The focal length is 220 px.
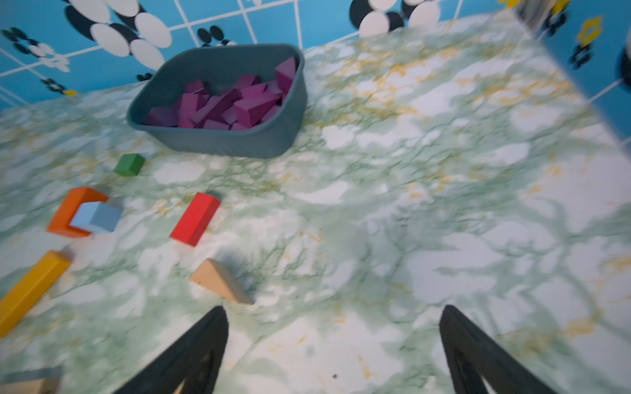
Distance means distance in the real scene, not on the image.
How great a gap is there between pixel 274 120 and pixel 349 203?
124 mm

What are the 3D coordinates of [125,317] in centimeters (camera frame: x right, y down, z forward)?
(-22.0, 12.7, 23.9)

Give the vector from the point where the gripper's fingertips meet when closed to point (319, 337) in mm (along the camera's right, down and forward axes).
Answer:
(-8, 74, 108)

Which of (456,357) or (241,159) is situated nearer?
(456,357)

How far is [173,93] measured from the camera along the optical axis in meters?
0.367

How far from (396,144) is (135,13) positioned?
502 millimetres

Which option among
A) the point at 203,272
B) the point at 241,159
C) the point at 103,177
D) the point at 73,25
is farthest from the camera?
the point at 73,25

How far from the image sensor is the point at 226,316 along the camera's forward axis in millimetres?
96

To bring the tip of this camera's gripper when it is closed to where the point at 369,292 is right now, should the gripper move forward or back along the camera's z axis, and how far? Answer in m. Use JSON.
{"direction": "forward", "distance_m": 0.119}

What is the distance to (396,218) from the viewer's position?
0.244m

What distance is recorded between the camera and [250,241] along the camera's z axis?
258 millimetres

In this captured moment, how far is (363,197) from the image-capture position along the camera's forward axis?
26.2 centimetres

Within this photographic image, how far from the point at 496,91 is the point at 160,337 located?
0.492m

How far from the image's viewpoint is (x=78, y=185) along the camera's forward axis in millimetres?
347

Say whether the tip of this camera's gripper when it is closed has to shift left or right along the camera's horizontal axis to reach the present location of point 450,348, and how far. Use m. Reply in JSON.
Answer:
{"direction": "right", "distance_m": 0.046}

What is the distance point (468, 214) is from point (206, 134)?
0.306 m

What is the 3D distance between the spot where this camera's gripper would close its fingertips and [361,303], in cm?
12.9

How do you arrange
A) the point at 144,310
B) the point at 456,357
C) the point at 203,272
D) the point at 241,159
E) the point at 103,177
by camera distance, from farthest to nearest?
the point at 103,177
the point at 241,159
the point at 144,310
the point at 203,272
the point at 456,357

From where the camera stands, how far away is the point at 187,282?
24.7 cm

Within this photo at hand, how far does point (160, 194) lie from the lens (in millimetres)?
312

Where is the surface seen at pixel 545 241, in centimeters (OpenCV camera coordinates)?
(20.9, 4.4, 21.1)

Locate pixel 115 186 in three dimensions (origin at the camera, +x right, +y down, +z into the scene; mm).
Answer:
(-322, -9, 334)

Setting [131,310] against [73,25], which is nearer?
[131,310]

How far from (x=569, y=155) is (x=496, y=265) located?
159mm

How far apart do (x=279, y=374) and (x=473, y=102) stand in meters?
0.376

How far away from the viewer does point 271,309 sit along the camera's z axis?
22.0 centimetres

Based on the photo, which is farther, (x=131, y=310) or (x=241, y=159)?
(x=241, y=159)
